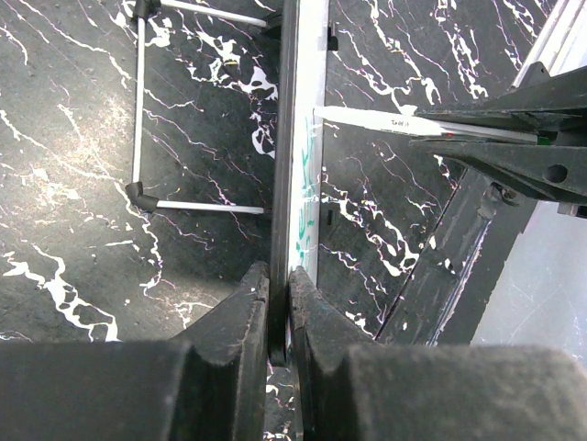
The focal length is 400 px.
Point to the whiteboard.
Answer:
(307, 110)

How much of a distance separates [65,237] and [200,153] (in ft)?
0.367

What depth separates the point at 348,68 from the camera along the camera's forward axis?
385 mm

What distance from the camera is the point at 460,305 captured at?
1.467 feet

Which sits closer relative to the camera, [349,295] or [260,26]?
[260,26]

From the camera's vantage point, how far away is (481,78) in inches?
19.27

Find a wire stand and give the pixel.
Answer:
[196,207]

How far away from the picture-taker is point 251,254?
1.061 feet

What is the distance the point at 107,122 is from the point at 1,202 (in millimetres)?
84

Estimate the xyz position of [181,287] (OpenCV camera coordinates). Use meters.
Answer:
(-0.084, 0.050, 0.293)

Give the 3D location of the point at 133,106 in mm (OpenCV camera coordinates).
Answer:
(-115, -82, 283)

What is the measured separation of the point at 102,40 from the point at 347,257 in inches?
10.37

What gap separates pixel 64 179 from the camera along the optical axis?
25.9 cm

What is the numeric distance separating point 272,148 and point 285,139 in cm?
21.5

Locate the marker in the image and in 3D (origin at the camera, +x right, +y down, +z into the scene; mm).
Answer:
(380, 120), at (47, -54, 215)

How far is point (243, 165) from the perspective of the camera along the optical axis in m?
0.324

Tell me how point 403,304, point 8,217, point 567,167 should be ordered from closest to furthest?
point 567,167 → point 8,217 → point 403,304

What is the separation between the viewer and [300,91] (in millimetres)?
134

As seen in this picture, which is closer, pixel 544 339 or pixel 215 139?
pixel 215 139

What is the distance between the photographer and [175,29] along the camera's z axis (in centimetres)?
30.1
